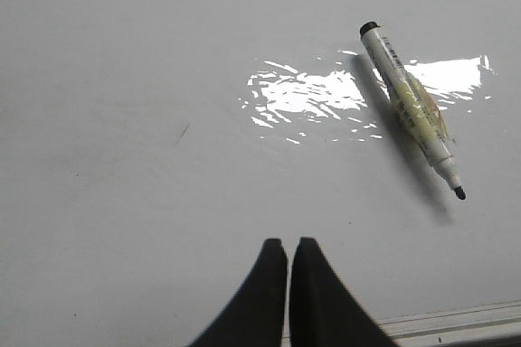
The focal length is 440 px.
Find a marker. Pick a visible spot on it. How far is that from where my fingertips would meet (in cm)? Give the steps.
Where the fingertips would meet: pixel (288, 270), depth ≈ 11.6 cm
Marker: pixel (417, 111), depth ≈ 27.4 cm
Forward = object depth - fingertip depth = 27.4 - 11.6 = 15.8 cm
Right of the fingertips ≈ 7.8 cm
Down from the fingertips ≈ -5.3 cm
Distance = √(forward² + right² + down²) = √(15.8² + 7.8² + (-5.3)²) = 18.4 cm
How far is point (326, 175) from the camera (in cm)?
25.9
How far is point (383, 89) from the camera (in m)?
0.292
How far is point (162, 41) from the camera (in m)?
0.282
